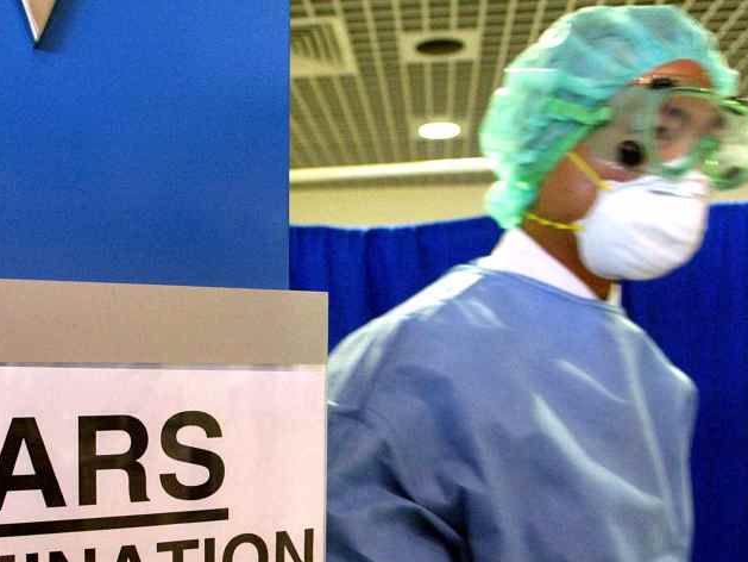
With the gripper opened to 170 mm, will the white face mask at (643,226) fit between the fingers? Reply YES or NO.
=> YES
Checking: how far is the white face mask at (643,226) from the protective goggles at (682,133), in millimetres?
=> 92 mm
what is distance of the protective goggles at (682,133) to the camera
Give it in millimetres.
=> 851 mm
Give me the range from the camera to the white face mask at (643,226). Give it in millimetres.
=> 833 mm
